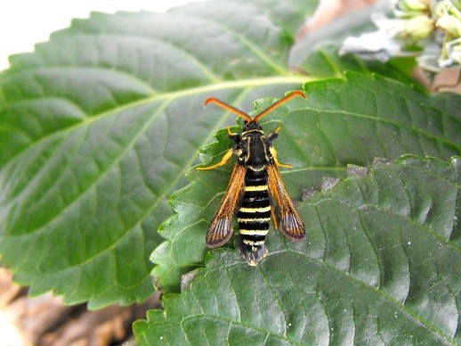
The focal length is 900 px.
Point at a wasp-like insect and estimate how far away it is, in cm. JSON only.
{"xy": [254, 189], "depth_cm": 13.1}
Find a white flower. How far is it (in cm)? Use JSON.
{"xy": [372, 45], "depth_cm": 14.9}
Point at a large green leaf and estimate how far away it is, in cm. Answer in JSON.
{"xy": [330, 148], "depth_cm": 13.0}
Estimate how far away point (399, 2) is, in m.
0.147
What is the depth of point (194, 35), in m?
0.171
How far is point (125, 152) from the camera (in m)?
0.161
